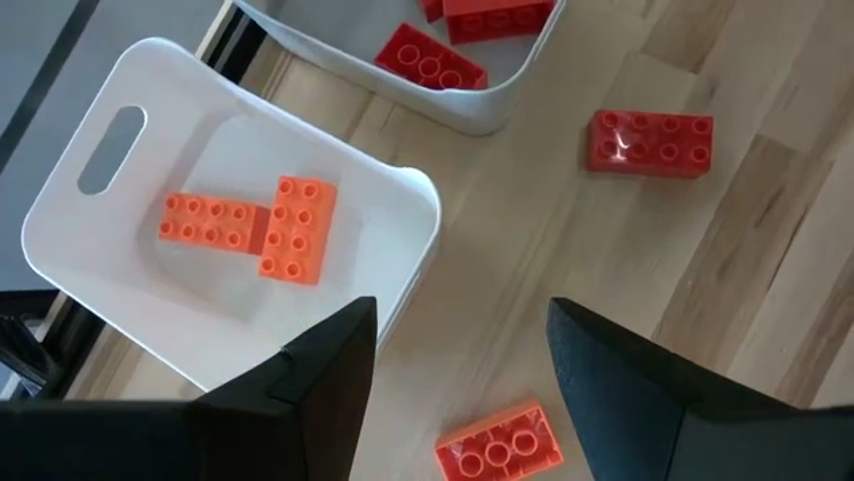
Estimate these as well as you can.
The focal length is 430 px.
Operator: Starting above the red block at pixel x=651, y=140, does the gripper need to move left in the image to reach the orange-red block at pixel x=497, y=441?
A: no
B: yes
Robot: B
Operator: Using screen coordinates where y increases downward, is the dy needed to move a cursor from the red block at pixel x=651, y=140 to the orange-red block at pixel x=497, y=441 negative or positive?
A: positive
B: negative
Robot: A
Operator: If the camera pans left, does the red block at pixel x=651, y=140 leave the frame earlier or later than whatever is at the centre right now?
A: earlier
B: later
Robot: A
